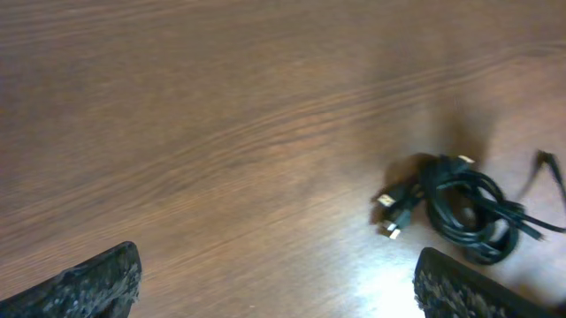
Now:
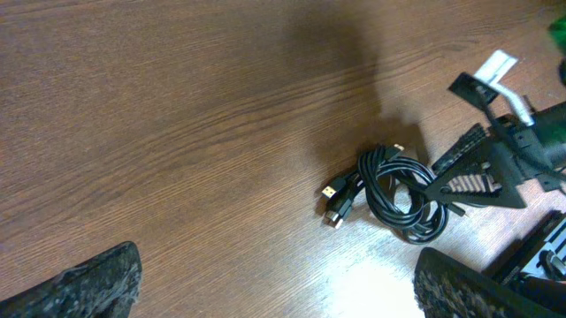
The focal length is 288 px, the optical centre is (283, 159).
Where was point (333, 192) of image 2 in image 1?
[391, 201]
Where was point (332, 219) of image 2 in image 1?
[388, 229]
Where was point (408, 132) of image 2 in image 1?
[477, 144]
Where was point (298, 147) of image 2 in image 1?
[357, 152]
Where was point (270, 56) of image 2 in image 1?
[334, 59]
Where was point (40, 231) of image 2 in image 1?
[118, 214]
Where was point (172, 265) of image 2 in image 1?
[228, 258]
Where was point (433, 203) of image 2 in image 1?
[500, 222]
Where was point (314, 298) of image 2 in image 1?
[363, 308]
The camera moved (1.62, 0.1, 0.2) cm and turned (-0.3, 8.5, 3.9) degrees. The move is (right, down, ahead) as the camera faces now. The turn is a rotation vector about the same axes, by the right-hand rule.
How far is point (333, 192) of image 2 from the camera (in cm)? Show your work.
Match in image 1: (391, 201)
Lens distortion: small
Corrected for the turn = (391, 201) rotated by (0.3, -8.5, -3.9) degrees = (347, 192)
Parallax in x = 347 - 333 = 14 px
Pixels from centre = 347 - 283 = 64 px
Depth = (focal length · move right - pixels from centre · move ahead) / parallax = (288 · 1.62 - 64 · 0.2) / 14 = (466.56 - 12.8) / 14 = 453.76 / 14 = 32.4 cm
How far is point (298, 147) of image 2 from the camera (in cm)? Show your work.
Match in image 1: (357, 152)
Lens distortion: small
Corrected for the turn = (357, 152) rotated by (0.3, -8.5, -3.9) degrees = (312, 147)
Parallax in x = 312 - 298 = 14 px
Pixels from centre = 312 - 283 = 29 px
Depth = (focal length · move right - pixels from centre · move ahead) / parallax = (288 · 1.62 - 29 · 0.2) / 14 = (466.56 - 5.8) / 14 = 460.76 / 14 = 32.9 cm
